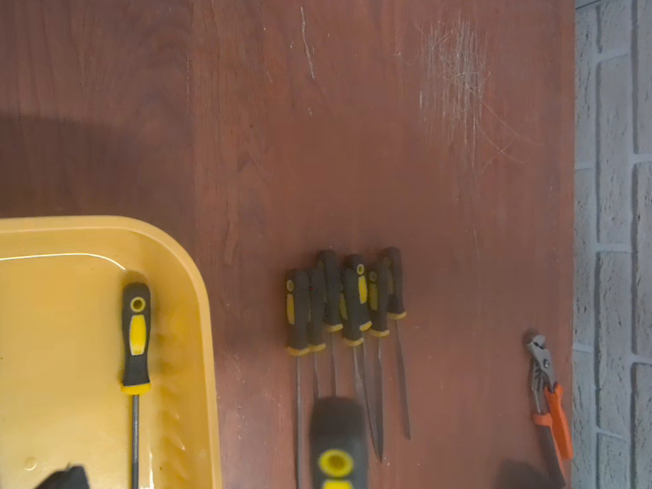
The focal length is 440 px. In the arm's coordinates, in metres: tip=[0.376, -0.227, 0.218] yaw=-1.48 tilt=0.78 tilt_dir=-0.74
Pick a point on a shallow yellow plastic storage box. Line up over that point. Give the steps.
Shallow yellow plastic storage box: at (55, 268)
Spot straight below the gripper: (92, 331)
Gap right in the image ≈ -0.020 m
Gap up in the image ≈ 0.035 m
Image right, in the arm's axes = (cos(yaw), sin(yaw)) = (cos(-1.48), sin(-1.48)) = (0.091, -0.996)
Image up, in the arm's axes = (-sin(yaw), cos(yaw)) = (0.996, 0.091)
Move = gap right × image right + gap up × image up = -0.020 × (0.091, -0.996) + 0.035 × (0.996, 0.091) = (0.033, 0.023) m
New position = tip + move = (0.376, -0.227) + (0.033, 0.023) = (0.409, -0.204) m
Length of the move = √(0.033² + 0.023²) = 0.040 m
Lined up before the move (within 0.02 m)? 0.040 ≥ 0.02, so no
